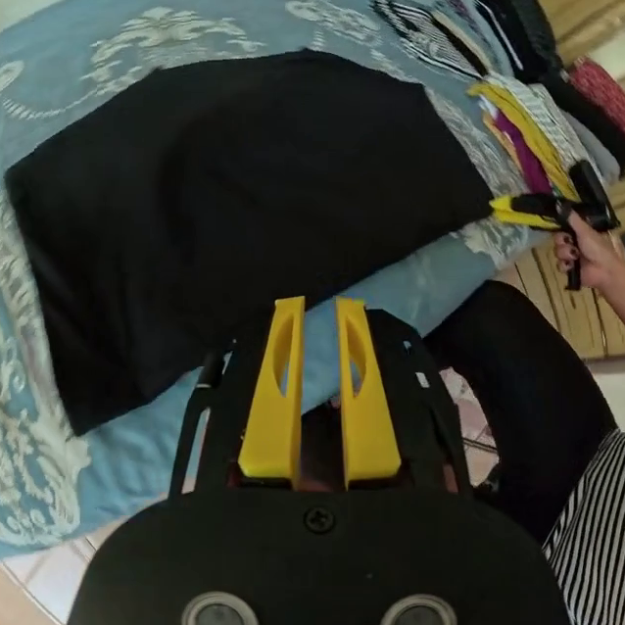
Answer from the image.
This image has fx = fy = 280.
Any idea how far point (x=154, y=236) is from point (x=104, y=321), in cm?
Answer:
8.2 cm.
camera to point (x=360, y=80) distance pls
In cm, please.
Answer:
33.8 cm.
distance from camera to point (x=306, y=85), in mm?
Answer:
302 mm.
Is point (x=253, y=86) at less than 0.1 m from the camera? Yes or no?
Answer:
No.
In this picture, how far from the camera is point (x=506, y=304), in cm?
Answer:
33.4 cm.
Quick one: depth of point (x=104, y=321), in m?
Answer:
0.183 m.
